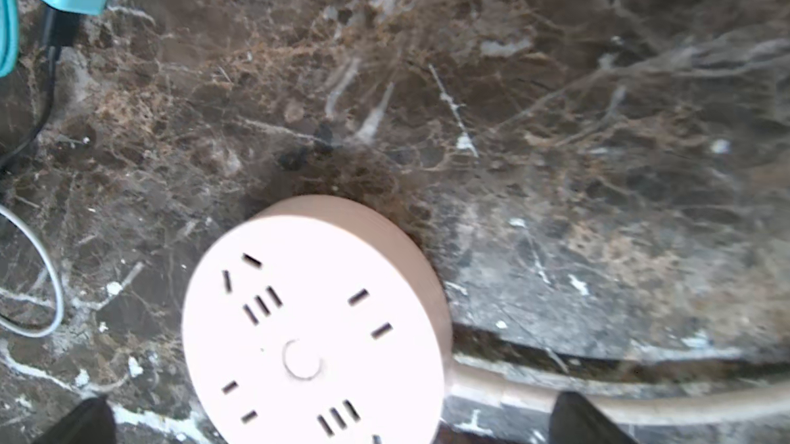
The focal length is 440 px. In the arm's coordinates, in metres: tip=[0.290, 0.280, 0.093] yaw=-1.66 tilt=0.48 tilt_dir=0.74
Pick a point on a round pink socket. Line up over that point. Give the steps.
Round pink socket: at (309, 348)
Going straight down, the gripper lands at: (387, 307)
Offset right in the picture ≈ -0.027 m
Offset up in the picture ≈ -0.020 m
Picture right, in the arm's axes = (cos(yaw), sin(yaw)) = (cos(-1.66), sin(-1.66)) = (-0.089, -0.996)
Picture up, in the arm's axes = (-sin(yaw), cos(yaw)) = (0.996, -0.089)
Move = offset right · picture right + offset up · picture up = -0.027 · (-0.089, -0.996) + (-0.020) · (0.996, -0.089) = (-0.018, 0.029) m
Target = tip + move = (0.290, 0.280) + (-0.018, 0.029) = (0.272, 0.309) m
Distance to move = √((-0.018)² + 0.029²) = 0.034 m
Lined up before moving (within 0.02 m)? 0.034 ≥ 0.02, so no
